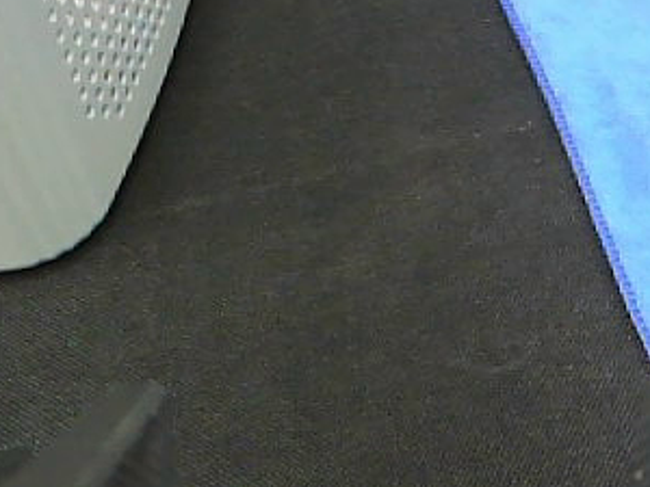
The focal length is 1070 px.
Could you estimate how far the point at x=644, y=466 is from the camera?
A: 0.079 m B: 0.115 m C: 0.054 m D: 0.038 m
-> B
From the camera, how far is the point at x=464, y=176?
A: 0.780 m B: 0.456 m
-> B
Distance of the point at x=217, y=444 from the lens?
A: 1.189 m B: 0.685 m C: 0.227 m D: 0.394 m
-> D
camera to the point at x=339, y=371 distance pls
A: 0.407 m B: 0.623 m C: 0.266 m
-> A
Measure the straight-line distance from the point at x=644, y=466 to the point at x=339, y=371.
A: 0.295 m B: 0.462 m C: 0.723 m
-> A
